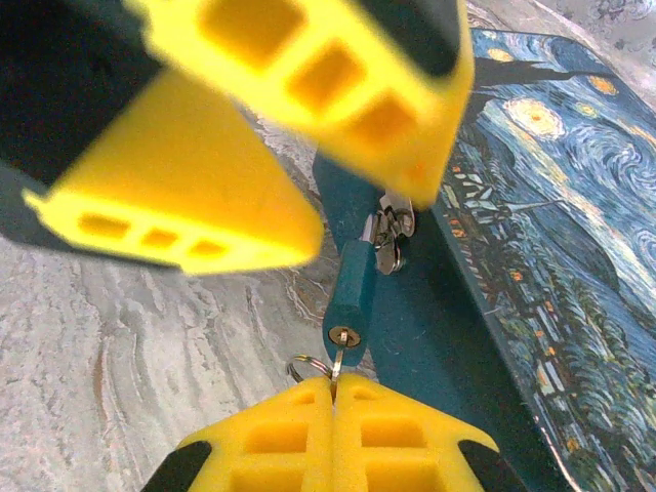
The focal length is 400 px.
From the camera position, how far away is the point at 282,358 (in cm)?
15.0

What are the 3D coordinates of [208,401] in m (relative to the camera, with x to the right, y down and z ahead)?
(-0.041, 0.053, 0.136)

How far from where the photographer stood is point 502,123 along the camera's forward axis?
134 mm

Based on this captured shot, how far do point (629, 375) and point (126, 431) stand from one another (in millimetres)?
140

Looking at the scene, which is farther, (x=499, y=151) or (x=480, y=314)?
(x=499, y=151)

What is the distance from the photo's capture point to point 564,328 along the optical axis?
9.2cm

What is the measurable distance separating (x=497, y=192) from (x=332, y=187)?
7.5cm

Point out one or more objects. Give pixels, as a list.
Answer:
- keyhole (343, 336)
- key (336, 369)

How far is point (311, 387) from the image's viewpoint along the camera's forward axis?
0.085m

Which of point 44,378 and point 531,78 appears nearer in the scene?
point 44,378

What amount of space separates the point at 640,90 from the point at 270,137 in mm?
350

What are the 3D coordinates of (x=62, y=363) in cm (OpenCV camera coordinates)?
(-8.9, 3.9, 13.2)

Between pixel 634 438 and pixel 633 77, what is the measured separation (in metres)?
0.412

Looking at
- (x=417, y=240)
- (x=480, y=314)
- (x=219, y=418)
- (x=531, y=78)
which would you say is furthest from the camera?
(x=531, y=78)

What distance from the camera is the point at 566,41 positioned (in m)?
0.183

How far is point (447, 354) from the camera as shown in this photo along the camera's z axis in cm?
10.5

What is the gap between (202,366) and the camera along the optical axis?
0.465ft

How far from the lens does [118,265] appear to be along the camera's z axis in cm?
15.6
